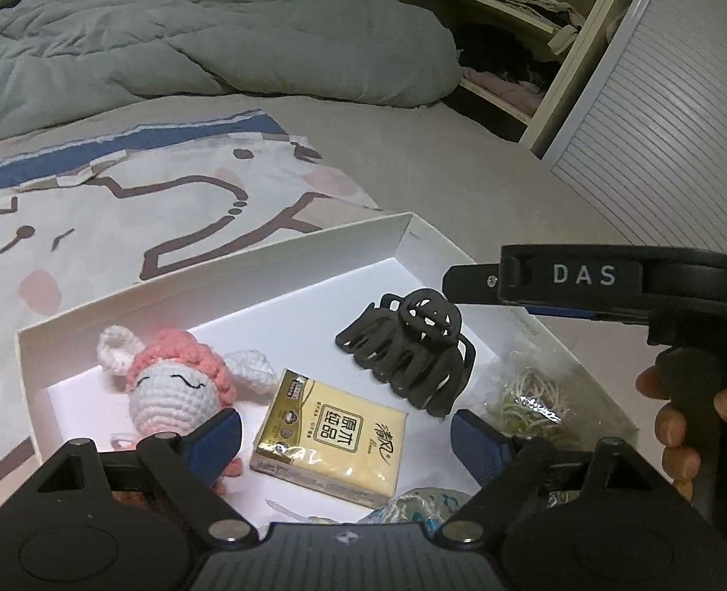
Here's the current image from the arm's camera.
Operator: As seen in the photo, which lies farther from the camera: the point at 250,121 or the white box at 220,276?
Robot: point at 250,121
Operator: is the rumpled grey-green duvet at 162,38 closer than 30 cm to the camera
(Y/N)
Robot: N
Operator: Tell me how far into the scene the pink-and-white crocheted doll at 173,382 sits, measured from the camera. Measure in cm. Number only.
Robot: 15.5
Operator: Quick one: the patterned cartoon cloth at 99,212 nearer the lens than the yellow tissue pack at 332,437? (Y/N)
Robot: N
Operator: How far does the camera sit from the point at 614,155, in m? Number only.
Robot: 0.791
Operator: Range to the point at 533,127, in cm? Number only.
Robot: 87.0
